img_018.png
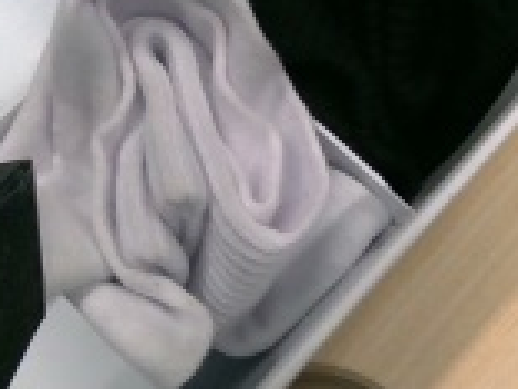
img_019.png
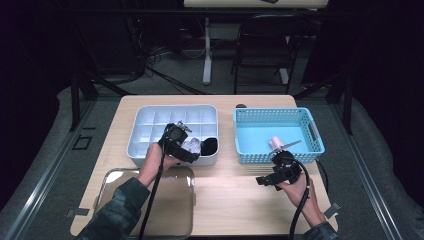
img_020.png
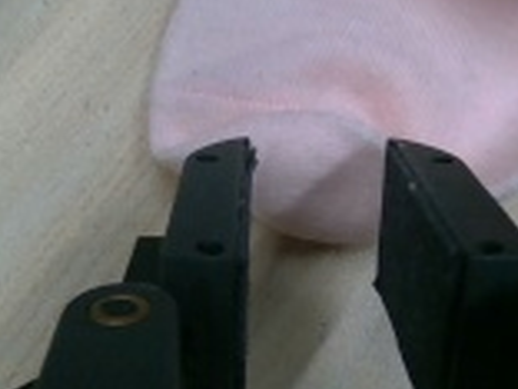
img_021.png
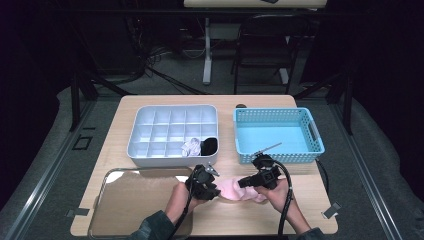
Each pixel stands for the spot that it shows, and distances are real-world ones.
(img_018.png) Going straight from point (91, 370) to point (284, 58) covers 9.9 centimetres.
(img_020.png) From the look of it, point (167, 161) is 12.0 centimetres from the camera.
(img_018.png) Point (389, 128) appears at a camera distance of 16.2 centimetres.
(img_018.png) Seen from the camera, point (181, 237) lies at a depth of 14.4 centimetres.
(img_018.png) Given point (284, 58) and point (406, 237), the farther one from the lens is point (284, 58).
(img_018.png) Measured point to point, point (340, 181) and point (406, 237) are 3.0 centimetres apart.
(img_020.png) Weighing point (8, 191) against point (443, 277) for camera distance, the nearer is point (443, 277).
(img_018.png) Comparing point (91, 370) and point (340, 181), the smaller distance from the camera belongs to point (340, 181).
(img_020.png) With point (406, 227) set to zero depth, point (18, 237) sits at 3.1 centimetres.
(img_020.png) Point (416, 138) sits 11.9 centimetres from the camera.
